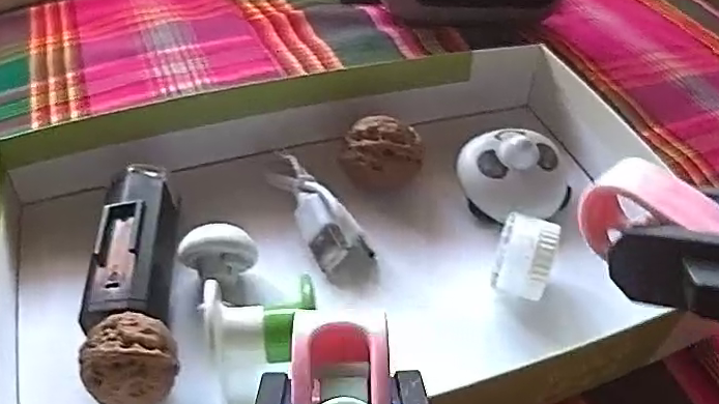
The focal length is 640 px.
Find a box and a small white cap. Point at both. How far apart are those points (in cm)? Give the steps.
Box: at (467, 354), depth ≈ 20.0 cm
Small white cap: at (530, 241), depth ≈ 20.0 cm
Gap across the image ≈ 4.2 cm
Depth gap = 20.0 - 20.0 = 0.0 cm
Total distance = sqrt(gap across the image^2 + depth gap^2) = sqrt(4.2^2 + 0.0^2) = 4.2 cm
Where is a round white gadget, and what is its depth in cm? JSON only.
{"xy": [513, 167], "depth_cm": 23.8}
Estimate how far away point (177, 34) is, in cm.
34.4
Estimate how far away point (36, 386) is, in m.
0.183
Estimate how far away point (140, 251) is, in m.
0.200
